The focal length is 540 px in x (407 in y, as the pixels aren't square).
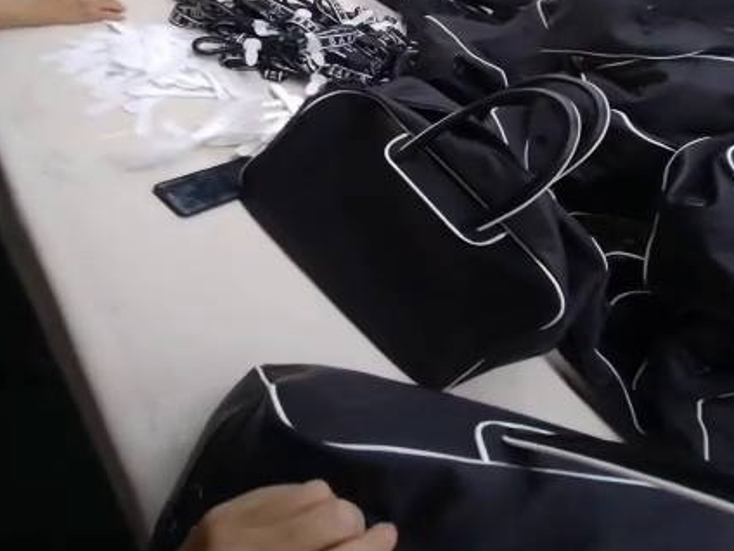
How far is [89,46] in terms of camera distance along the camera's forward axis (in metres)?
0.84

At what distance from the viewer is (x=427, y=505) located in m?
0.34

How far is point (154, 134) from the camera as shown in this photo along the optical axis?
78.2cm

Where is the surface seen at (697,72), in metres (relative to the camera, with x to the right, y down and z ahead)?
(0.445, -0.351, 0.627)

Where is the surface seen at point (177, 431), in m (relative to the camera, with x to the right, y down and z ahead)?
(-0.178, 0.179, 0.615)

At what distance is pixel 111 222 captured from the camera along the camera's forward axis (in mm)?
691

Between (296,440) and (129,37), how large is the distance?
98.5cm

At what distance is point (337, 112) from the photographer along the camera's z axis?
61.4 cm

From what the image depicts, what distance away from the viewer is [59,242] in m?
0.66

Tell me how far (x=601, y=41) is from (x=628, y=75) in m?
0.08

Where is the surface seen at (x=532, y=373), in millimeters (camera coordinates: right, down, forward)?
(228, 160, 809)

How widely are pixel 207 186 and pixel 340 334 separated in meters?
0.32

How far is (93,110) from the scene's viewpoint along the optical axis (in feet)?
2.55

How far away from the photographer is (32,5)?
2.633 feet

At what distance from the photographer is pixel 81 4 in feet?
2.75
